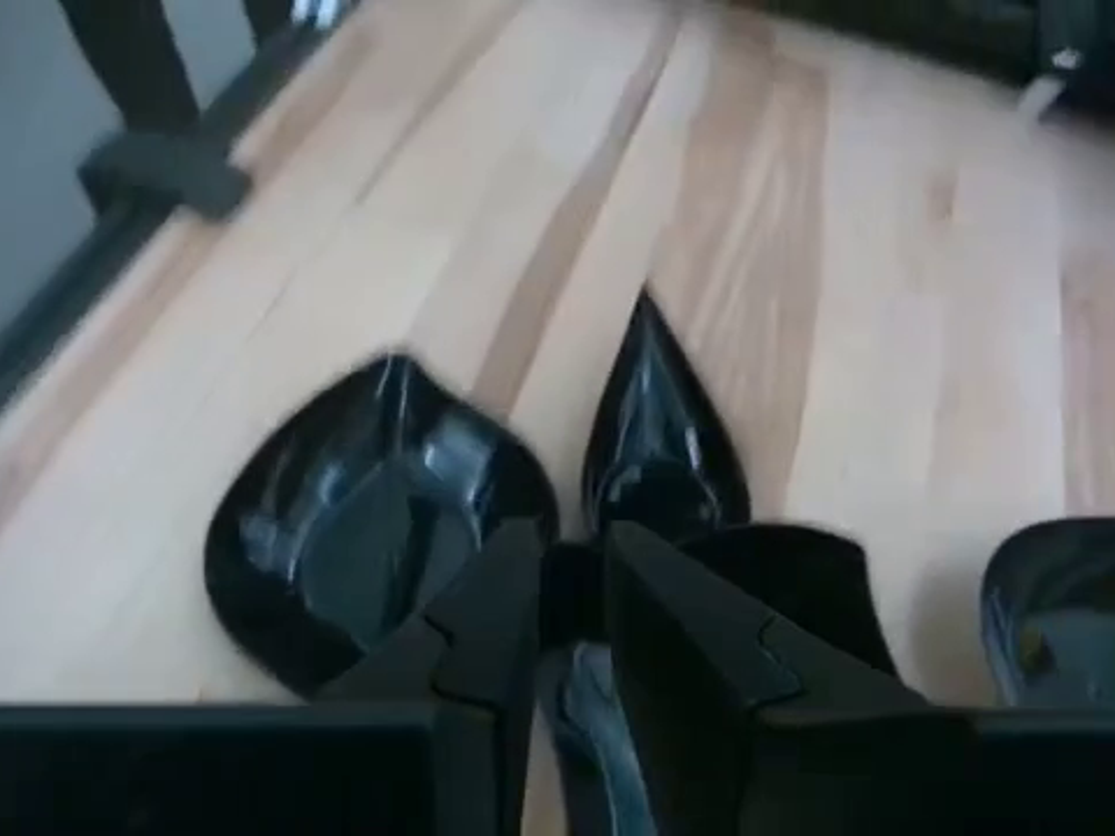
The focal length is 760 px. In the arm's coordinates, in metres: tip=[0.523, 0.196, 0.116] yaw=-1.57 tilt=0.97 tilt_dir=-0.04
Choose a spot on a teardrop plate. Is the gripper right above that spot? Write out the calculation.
Teardrop plate: pixel (651, 442)
Going straight down, the gripper lands at: (517, 725)
Offset right in the image ≈ 0.039 m
Offset up in the image ≈ 0.077 m
Image right, in the arm's axes = (cos(yaw), sin(yaw)) = (cos(-1.57), sin(-1.57)) = (0.001, -1.000)
Image up, in the arm's axes = (-sin(yaw), cos(yaw)) = (1.000, 0.001)
Move = offset right × image right + offset up × image up = 0.039 × (0.001, -1.000) + 0.077 × (1.000, 0.001) = (0.077, -0.039) m
Target = tip + move = (0.523, 0.196) + (0.077, -0.039) = (0.600, 0.157) m
Length of the move = √(0.077² + (-0.039)²) = 0.086 m
Lined up (within 0.02 m)? 0.086 ≥ 0.02, so no
